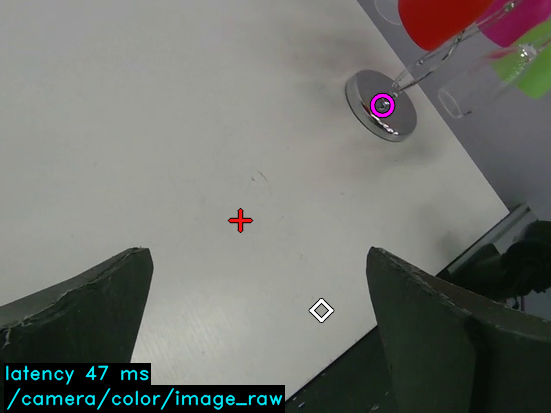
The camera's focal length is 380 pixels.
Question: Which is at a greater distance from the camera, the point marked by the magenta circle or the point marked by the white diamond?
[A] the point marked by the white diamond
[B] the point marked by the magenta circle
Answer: B

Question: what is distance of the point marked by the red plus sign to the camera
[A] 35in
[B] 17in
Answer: B

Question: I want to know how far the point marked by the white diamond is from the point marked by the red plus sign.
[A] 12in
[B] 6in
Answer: B

